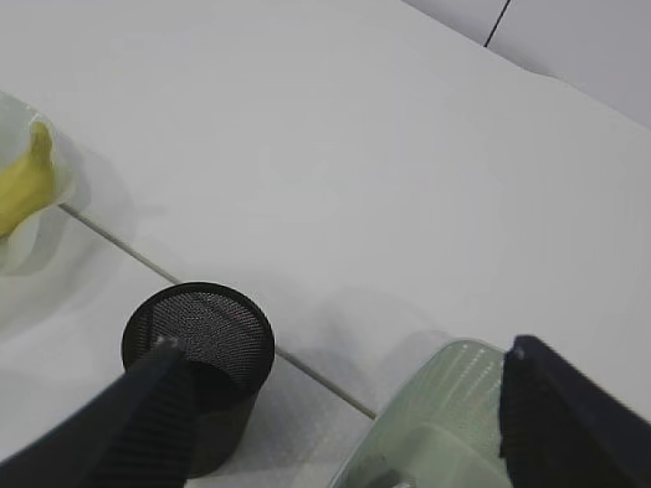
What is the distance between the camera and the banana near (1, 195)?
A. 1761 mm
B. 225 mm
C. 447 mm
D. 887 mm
C. 447 mm
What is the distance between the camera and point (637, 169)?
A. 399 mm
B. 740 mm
B. 740 mm
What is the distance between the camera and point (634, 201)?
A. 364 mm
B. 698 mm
B. 698 mm
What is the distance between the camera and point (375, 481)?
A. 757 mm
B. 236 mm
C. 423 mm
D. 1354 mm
C. 423 mm
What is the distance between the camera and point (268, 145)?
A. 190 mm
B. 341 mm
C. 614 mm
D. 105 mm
C. 614 mm
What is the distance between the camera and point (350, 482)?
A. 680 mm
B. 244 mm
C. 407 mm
C. 407 mm
